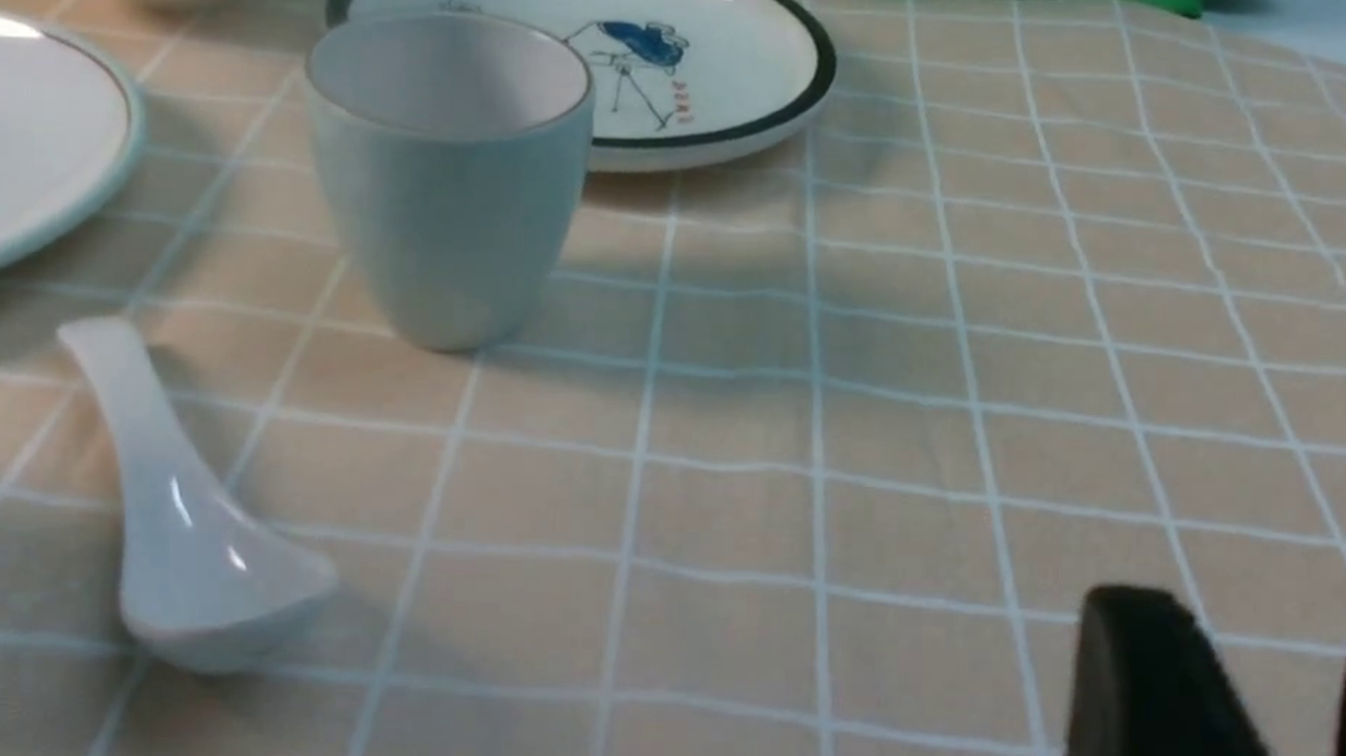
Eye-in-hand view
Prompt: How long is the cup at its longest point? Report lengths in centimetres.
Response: 9.5

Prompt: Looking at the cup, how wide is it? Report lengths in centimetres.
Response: 6.7

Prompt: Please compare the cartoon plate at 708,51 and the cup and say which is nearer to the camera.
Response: cup

